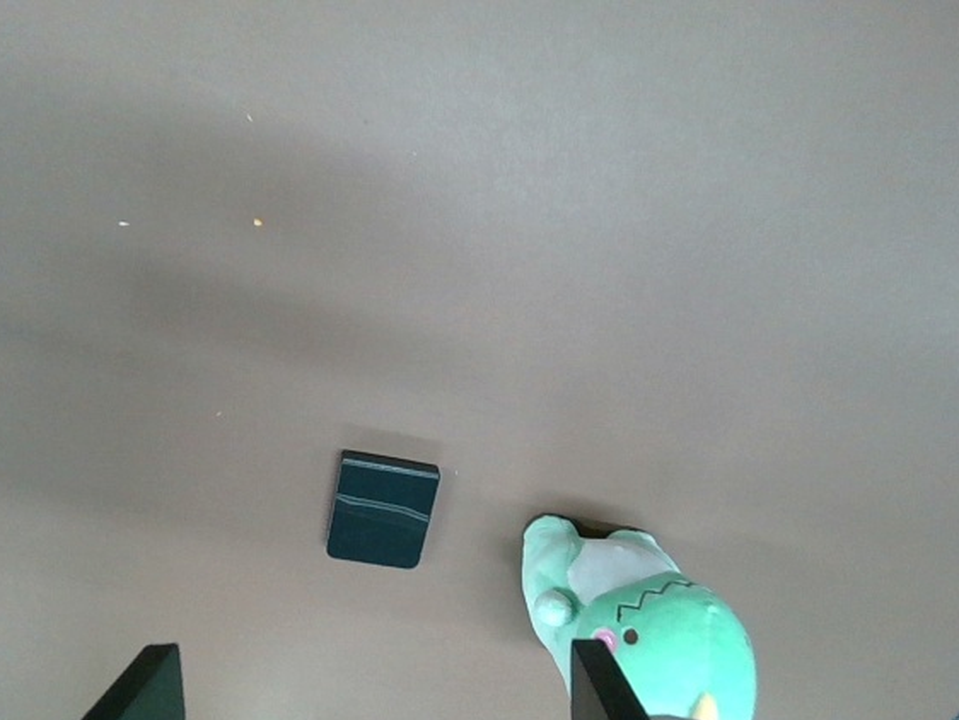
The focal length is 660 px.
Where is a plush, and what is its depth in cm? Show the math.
Position in the image: (611, 589)
Edge pixels: (523, 579), (754, 666)
Apparent size = sqrt((754 - 523)^2 + (666 - 579)^2) = 247 px
Real size: about 15.5 cm
Distance = focal length * real size / apparent size = 660 * 15.5 / 247 = 41.4 cm
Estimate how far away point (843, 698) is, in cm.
58.2
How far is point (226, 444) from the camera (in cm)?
46.9
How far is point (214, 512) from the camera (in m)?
0.489
